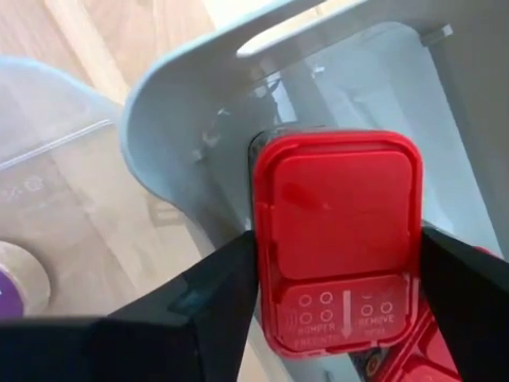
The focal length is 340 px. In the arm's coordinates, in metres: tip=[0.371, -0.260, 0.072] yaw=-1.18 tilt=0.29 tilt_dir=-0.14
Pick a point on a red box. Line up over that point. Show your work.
Red box: at (336, 229)
Going straight down, the gripper lands at: (333, 251)
Offset right in the image ≈ -0.004 m
Offset up in the image ≈ 0.011 m
Image right, in the arm's axes = (cos(yaw), sin(yaw)) = (cos(-1.18), sin(-1.18)) = (0.381, -0.925)
Image up, in the arm's axes = (-sin(yaw), cos(yaw)) = (0.925, 0.381)
Move = offset right * image right + offset up * image up = -0.004 * (0.381, -0.925) + 0.011 * (0.925, 0.381) = (0.009, 0.008) m
Goal = tip + move = (0.371, -0.260) + (0.009, 0.008) = (0.380, -0.252) m
Length of the move = sqrt(0.009^2 + 0.008^2) = 0.012 m
Lined up before the move (within 0.02 m)? 0.012 < 0.02, so yes
